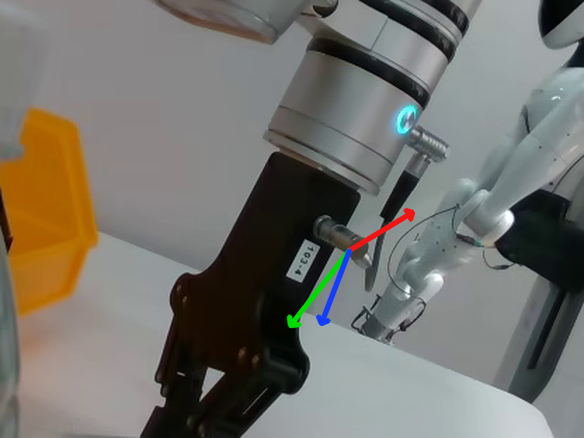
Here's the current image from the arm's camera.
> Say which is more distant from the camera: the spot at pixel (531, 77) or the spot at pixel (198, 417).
The spot at pixel (531, 77).
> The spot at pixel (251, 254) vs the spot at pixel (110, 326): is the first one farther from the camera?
No.
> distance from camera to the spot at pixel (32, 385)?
Roughly 16.5 inches.
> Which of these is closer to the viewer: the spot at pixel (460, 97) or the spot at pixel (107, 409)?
The spot at pixel (107, 409).
